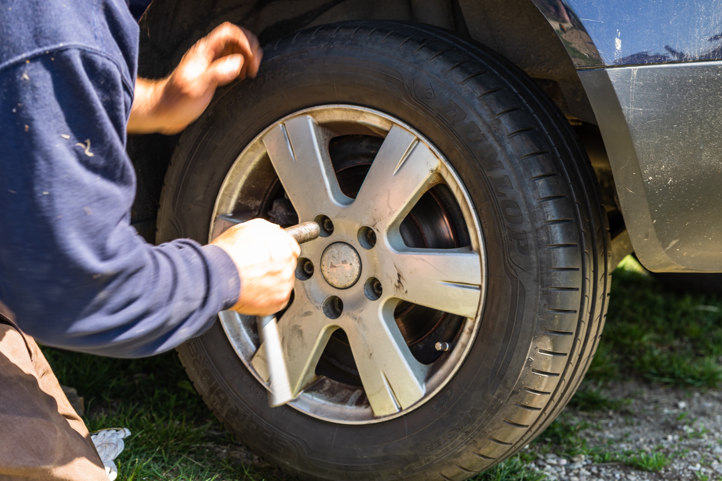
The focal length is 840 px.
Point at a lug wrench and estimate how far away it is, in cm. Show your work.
Position in the image: (274, 337)
Edges: (270, 405), (300, 223)
Apparent size = sqrt((300 - 270)^2 + (405 - 223)^2) = 184 px
Physical size: about 22.9 cm
Depth = focal length * physical size / apparent size = 840 * 22.9 / 184 = 104.5 cm
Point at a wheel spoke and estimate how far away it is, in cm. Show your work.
Position in the image: (385, 361)
Edges: (366, 311), (402, 407)
Apparent size = sqrt((402 - 366)^2 + (407 - 311)^2) = 103 px
Physical size: about 13.5 cm
Depth = focal length * physical size / apparent size = 840 * 13.5 / 103 = 110.1 cm
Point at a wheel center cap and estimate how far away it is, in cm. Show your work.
Position in the image: (341, 265)
Edges: (335, 242), (345, 288)
Apparent size = sqrt((345 - 335)^2 + (288 - 242)^2) = 47 px
Physical size: about 6.2 cm
Depth = focal length * physical size / apparent size = 840 * 6.2 / 47 = 110.8 cm
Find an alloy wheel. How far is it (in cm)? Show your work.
Position in the image: (362, 260)
Edges: (329, 107), (394, 416)
Apparent size = sqrt((394 - 329)^2 + (416 - 107)^2) = 316 px
Physical size: about 42.4 cm
Depth = focal length * physical size / apparent size = 840 * 42.4 / 316 = 112.7 cm
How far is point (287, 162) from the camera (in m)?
1.15
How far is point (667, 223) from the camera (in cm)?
96.8
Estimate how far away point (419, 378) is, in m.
1.09
